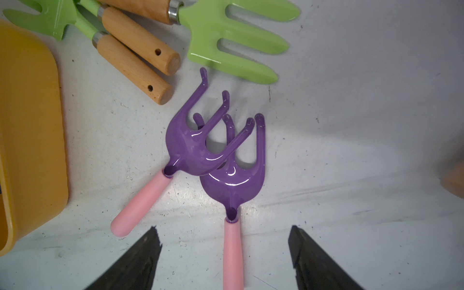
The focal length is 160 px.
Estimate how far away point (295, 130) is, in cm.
16.2
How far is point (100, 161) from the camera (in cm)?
20.8
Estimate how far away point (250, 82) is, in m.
0.162
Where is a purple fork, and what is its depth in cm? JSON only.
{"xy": [192, 159], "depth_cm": 17.0}
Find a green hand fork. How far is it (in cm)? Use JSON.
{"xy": [206, 21], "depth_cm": 14.8}
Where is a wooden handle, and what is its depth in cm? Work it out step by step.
Pixel: (116, 53)
Opposite edges: (127, 77), (141, 60)
Size in pixels = √((141 - 127)² + (77 - 60)²) = 22 px
True size ≈ 2.1 cm
Distance from the camera = focal length · true size / size in pixels = 160 · 2.1 / 22 = 15.3 cm
